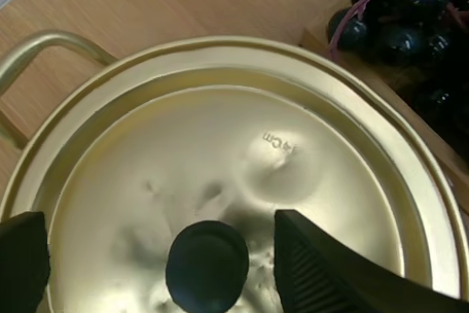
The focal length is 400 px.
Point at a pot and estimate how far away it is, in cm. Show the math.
Position in the image: (228, 129)
Edge pixels: (2, 203), (455, 203)
Apparent size = 455 - 2 = 453 px
True size ~ 16.4 cm
Distance = focal length * true size / apparent size = 400 * 16.4 / 453 = 14.5 cm
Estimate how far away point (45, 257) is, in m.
0.117
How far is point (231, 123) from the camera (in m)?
0.153
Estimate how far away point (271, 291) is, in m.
0.137
